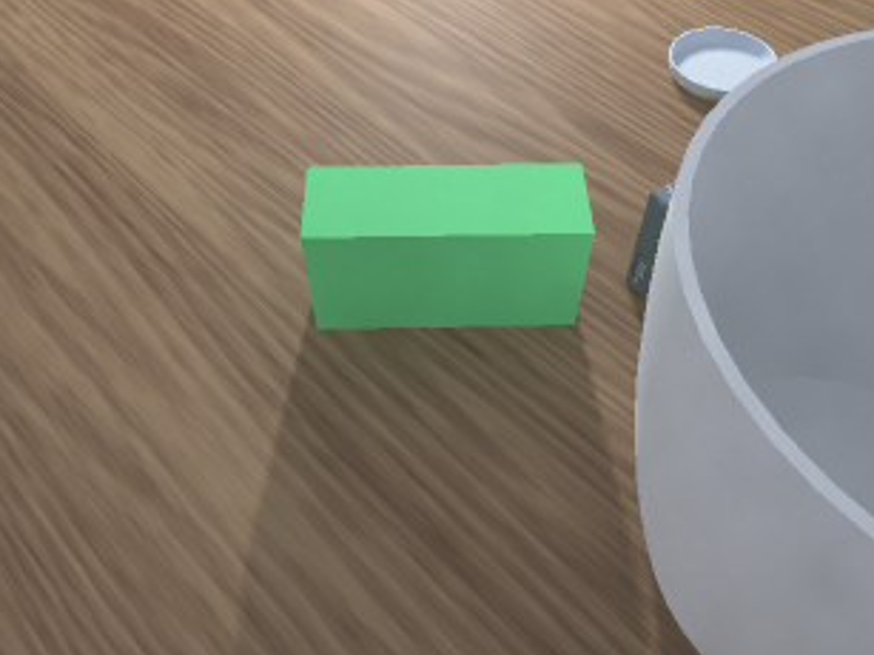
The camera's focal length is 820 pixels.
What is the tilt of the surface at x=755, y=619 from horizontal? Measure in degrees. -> 82 degrees.
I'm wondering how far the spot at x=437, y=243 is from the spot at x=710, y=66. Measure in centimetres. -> 24cm.
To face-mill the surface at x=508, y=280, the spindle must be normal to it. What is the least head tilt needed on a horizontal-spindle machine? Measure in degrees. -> 0 degrees.
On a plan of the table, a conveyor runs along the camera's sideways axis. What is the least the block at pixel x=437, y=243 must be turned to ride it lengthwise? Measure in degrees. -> 1 degree.
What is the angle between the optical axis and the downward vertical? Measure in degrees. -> 38 degrees.
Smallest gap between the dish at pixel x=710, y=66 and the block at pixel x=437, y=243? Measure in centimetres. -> 14cm.
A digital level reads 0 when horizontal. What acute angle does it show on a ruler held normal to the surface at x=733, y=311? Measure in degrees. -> 12 degrees.
